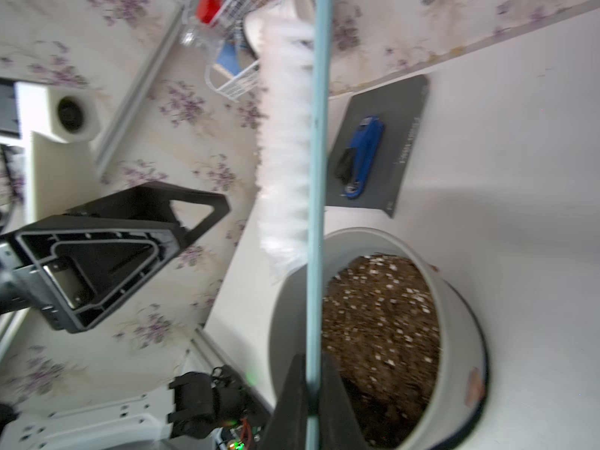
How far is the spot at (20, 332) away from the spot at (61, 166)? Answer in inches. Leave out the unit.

23.7

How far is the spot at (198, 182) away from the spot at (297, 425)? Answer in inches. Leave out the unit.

30.7

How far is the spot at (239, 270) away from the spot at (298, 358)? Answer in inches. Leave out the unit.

24.2

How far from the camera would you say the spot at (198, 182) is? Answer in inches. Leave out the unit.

30.0

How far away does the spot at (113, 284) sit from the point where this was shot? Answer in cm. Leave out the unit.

17.1

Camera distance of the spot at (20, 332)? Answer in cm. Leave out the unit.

53.9

